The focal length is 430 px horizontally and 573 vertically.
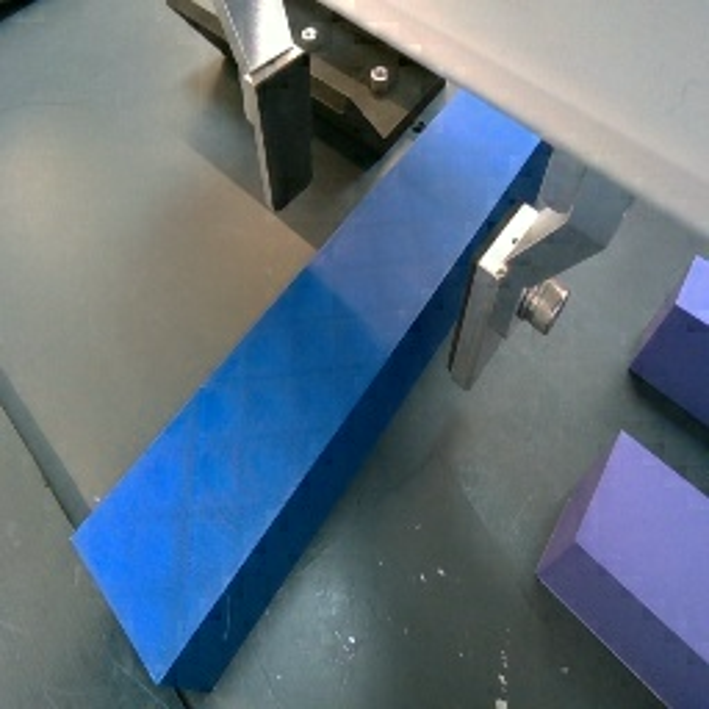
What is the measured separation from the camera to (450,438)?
5.98 inches

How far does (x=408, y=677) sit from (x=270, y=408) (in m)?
0.070

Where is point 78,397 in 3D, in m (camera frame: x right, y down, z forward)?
(-0.103, 0.012, 0.164)

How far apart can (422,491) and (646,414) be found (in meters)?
0.084

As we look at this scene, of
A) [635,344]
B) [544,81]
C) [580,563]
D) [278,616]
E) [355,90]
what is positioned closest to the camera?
[544,81]

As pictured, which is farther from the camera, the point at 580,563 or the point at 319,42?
the point at 319,42

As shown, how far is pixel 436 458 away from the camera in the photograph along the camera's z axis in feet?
0.489

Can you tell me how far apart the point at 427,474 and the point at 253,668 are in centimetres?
7.0

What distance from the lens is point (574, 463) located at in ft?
0.480

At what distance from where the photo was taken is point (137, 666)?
11.9cm

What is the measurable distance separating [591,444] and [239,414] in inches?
4.68

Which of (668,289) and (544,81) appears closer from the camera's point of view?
(544,81)

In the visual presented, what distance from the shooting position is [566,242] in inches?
3.72

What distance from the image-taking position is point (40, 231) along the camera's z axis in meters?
0.203

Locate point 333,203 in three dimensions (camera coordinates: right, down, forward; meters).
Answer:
(-0.006, -0.053, 0.202)

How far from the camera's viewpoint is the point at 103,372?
0.554 ft

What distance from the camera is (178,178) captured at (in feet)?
0.702

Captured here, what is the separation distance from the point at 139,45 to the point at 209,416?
9.27 inches

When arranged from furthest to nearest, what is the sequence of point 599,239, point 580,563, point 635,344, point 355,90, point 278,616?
point 355,90 > point 635,344 > point 278,616 > point 580,563 > point 599,239

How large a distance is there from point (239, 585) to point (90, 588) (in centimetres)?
5.5

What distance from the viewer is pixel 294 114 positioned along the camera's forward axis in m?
0.150

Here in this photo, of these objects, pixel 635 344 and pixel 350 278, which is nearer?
pixel 350 278

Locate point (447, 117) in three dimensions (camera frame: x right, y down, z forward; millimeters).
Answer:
(39, -69, 168)
